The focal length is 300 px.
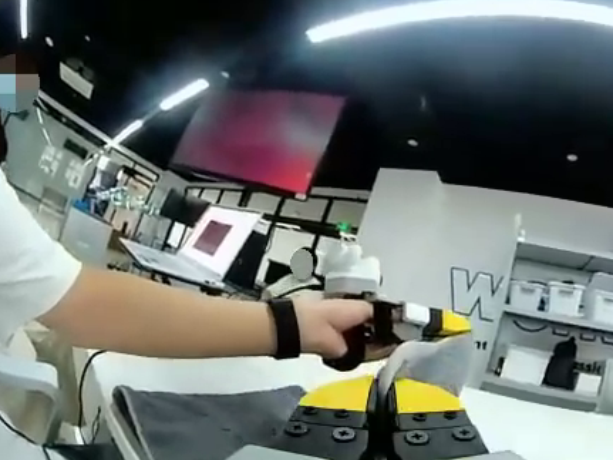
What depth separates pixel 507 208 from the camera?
2.58 meters

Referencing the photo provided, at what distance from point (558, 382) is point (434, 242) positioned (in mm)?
1848

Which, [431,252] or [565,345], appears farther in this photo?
[431,252]

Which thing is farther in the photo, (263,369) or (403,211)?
(403,211)

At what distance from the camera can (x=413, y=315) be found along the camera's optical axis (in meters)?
0.33

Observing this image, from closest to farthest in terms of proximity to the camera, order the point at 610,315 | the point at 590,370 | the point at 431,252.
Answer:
the point at 610,315 < the point at 590,370 < the point at 431,252

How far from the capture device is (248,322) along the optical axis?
287 millimetres

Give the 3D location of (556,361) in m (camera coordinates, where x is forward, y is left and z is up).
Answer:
(1.593, -1.925, -1.065)

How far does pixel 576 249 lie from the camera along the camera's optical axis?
1.60 meters

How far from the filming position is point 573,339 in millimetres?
1586

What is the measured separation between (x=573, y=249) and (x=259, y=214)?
7.511 feet

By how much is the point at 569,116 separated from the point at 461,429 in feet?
8.37

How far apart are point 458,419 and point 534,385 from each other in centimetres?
243.2

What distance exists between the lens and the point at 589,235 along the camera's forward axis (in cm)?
193.4

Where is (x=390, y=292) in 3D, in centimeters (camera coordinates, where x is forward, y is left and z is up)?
(286.6, -82.6, -62.9)

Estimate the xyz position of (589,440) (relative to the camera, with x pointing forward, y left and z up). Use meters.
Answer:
(0.332, -0.640, -0.524)

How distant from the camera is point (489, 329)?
7.435ft

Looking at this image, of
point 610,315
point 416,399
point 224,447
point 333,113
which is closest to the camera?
point 416,399

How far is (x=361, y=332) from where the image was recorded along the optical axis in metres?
0.35

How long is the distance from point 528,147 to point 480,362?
201.9cm

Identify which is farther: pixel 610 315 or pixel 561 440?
pixel 610 315

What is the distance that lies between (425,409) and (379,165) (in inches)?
138.45

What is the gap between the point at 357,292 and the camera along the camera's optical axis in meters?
0.38
